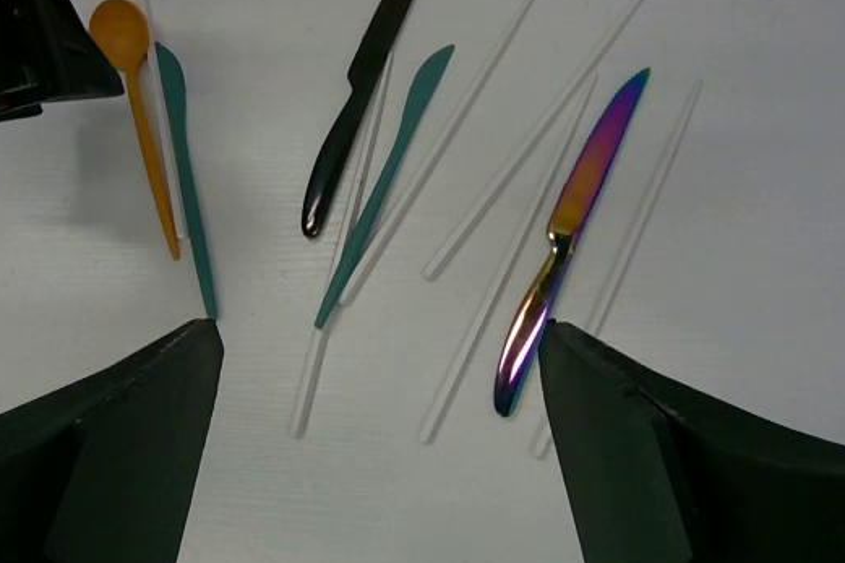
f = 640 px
To keep clear of the iridescent purple knife at (x=570, y=232), which way should the gripper head, left or right, from the camera's view?
left
If the arm must stay on the far side of the iridescent purple knife at (x=570, y=232) from the black knife at (x=368, y=85), which side of the iridescent purple knife at (x=570, y=232) should it be on, left or right?
right
